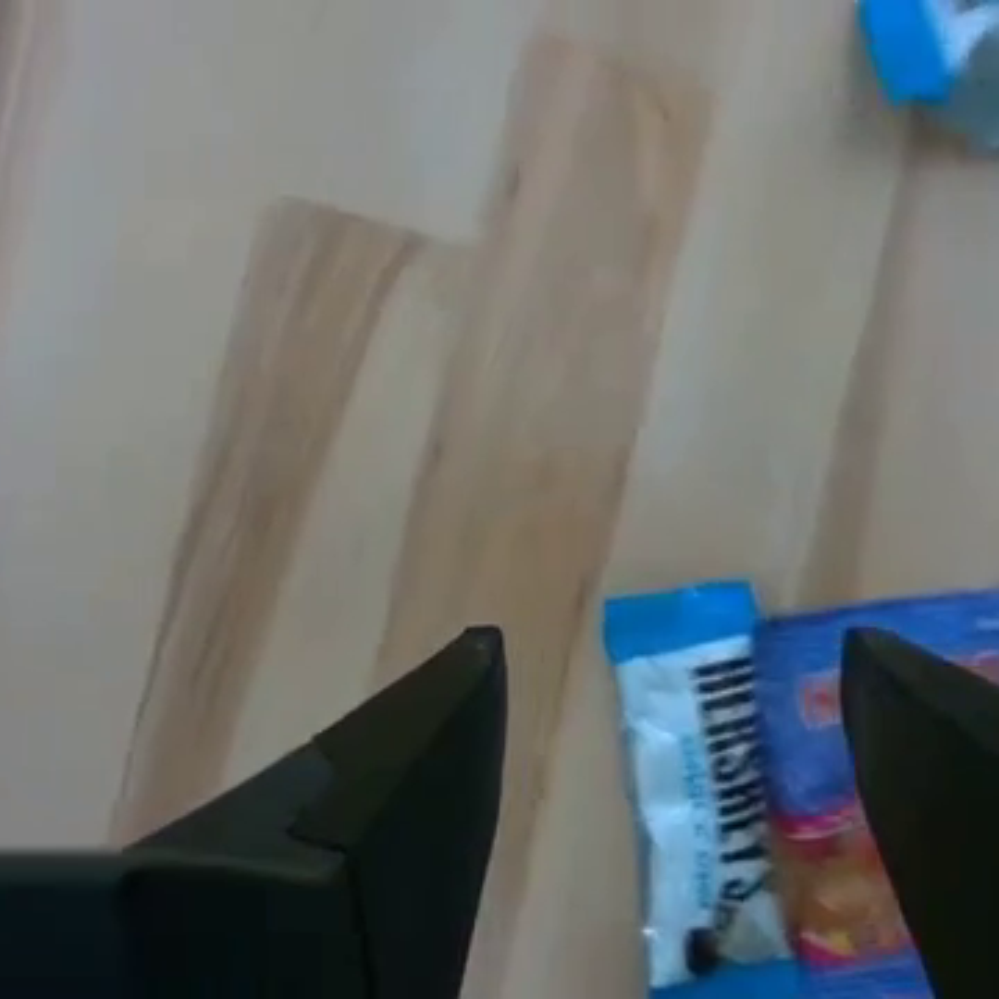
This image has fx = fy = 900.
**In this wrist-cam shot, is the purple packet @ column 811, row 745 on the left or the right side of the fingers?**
The side of the gripper that the purple packet @ column 811, row 745 is on is the right.

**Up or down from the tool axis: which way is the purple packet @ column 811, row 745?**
For pointing at the purple packet @ column 811, row 745, the required vertical shift in the tool frame is down.

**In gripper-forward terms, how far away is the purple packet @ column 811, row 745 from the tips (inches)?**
The forward distance from the fingertips along the gripper's pointing direction to the purple packet @ column 811, row 745 is 2.8 inches.

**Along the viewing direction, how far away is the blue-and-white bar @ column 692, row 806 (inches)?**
In this image, the depth of the blue-and-white bar @ column 692, row 806 is roughly 7.5 inches.

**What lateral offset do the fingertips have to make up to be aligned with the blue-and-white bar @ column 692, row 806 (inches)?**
Centering the tool tip on the blue-and-white bar @ column 692, row 806 calls for a sideways translation of 0.4 inches right.

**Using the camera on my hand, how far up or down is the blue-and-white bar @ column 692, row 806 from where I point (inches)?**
In the wrist view, the vertical jog that puts the tool tip in line with the blue-and-white bar @ column 692, row 806 is 2.7 inches down.

